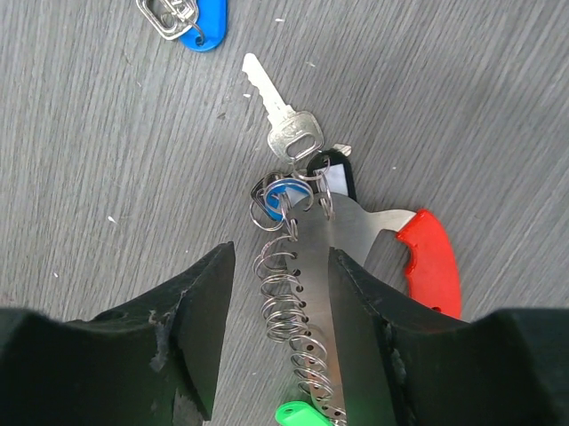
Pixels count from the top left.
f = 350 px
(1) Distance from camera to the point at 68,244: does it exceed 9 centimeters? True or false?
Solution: true
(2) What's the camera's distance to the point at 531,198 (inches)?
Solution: It's 7 inches away.
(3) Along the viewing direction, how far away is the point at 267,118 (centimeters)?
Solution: It's roughly 16 centimeters from the lens.
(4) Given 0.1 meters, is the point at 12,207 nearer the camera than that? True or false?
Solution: false
